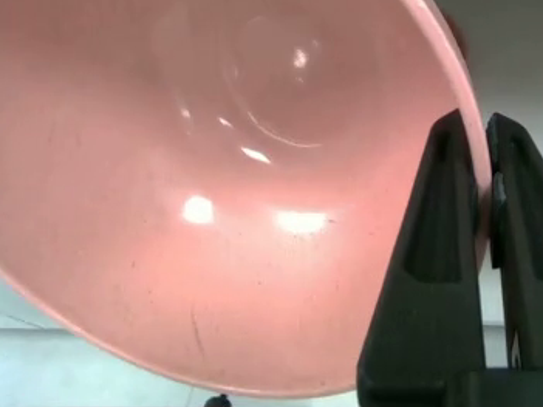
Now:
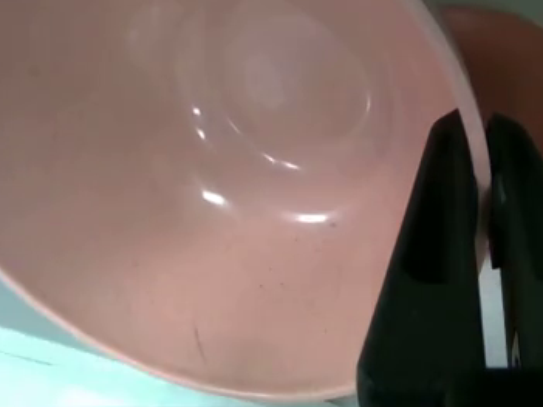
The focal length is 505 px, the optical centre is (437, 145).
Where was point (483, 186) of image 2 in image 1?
on the gripper
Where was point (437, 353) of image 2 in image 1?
on the gripper
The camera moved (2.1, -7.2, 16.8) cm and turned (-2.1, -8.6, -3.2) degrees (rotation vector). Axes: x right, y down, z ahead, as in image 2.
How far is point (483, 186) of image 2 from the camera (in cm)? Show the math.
Same point in image 1: it moves with the camera, so can't triangulate
Estimated depth ≈ 10.2 cm
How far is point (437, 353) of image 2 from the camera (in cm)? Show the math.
Same point in image 1: it moves with the camera, so can't triangulate
Estimated depth ≈ 6.7 cm
